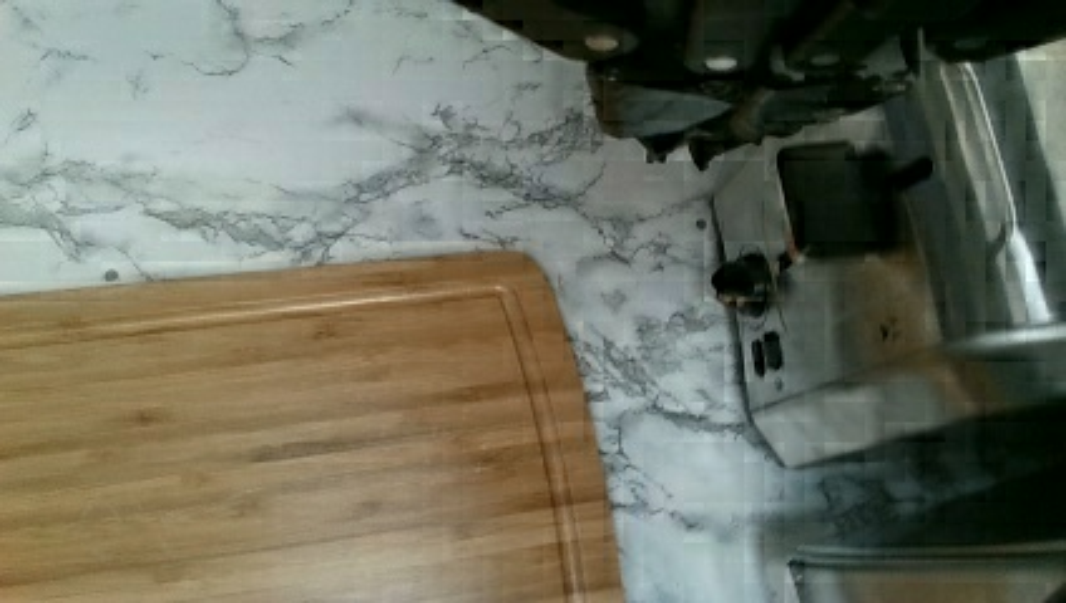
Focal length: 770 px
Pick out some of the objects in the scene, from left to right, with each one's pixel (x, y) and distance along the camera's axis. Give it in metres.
1. wooden cutting board: [406, 430], 0.349 m
2. silver toaster: [888, 272], 0.254 m

